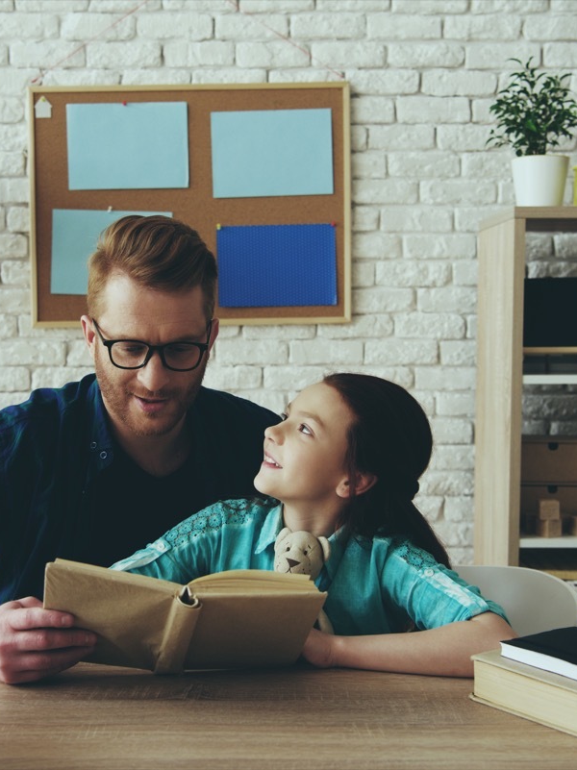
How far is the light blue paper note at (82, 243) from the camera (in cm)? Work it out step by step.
Opposite edges: (51, 217), (171, 217)
True span ≈ 38.8 cm
Apparent span = 171 - 51 = 120 px
Focal length ≈ 890 px
Distance = focal length * true span / apparent span = 890 * 38.8 / 120 = 287.8 cm
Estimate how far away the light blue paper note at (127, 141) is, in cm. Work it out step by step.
Opposite edges: (66, 146), (188, 146)
True span ≈ 39.1 cm
Apparent span = 188 - 66 = 122 px
Distance = focal length * true span / apparent span = 890 * 39.1 / 122 = 285.2 cm
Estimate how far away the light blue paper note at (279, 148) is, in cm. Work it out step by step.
Opposite edges: (211, 153), (333, 153)
True span ≈ 39.5 cm
Apparent span = 333 - 211 = 122 px
Distance = focal length * true span / apparent span = 890 * 39.5 / 122 = 288.2 cm
